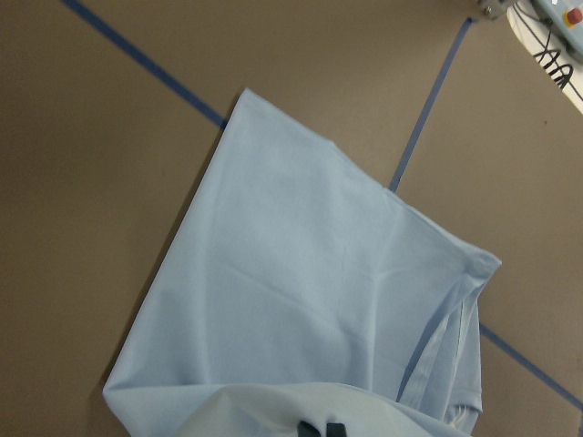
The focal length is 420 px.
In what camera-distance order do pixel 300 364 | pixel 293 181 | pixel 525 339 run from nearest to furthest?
1. pixel 300 364
2. pixel 293 181
3. pixel 525 339

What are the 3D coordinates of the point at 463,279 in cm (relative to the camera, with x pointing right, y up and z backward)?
(19.2, -6.5, -47.6)

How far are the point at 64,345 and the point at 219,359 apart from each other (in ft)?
0.370

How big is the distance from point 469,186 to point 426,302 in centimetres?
15.9

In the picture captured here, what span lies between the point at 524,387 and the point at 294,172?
1.234 feet

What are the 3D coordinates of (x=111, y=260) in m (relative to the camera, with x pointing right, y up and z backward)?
(-0.134, -0.030, -0.314)

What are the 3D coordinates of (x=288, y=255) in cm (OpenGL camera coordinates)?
(-0.3, -3.1, -38.2)

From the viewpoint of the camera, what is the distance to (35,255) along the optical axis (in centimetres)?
29.3

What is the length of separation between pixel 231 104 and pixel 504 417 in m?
0.447

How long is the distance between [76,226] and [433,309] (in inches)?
13.75

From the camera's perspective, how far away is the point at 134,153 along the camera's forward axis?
0.333 metres

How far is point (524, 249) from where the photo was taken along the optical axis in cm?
53.7

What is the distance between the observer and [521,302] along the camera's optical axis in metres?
0.518

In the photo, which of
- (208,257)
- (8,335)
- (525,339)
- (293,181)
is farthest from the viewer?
(525,339)

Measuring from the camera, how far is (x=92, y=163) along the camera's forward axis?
1.045 feet

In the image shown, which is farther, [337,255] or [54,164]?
[337,255]

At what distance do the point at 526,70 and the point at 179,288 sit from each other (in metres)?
0.569

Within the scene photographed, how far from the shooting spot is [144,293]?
321 millimetres

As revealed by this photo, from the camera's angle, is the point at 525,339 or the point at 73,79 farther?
the point at 525,339

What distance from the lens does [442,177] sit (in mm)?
489

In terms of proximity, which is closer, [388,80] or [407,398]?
[407,398]

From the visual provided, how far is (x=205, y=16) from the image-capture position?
1.249 ft

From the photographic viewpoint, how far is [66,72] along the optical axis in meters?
0.319
